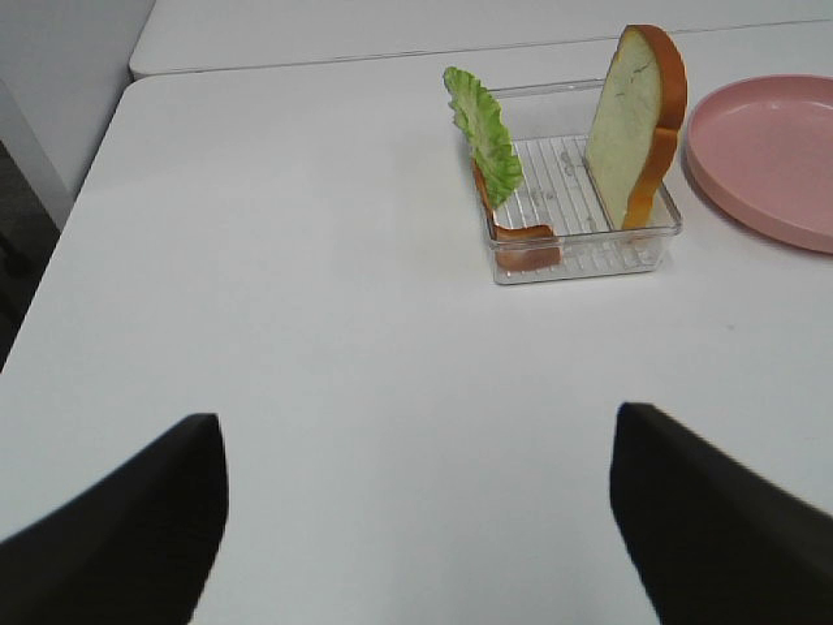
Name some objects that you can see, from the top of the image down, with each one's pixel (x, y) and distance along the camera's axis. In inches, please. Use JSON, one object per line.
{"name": "green lettuce leaf", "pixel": [477, 112], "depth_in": 18.9}
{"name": "bread slice", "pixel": [639, 115], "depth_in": 17.5}
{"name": "clear plastic tray", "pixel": [549, 124], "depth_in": 23.0}
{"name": "pink plate", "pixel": [760, 149], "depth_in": 21.8}

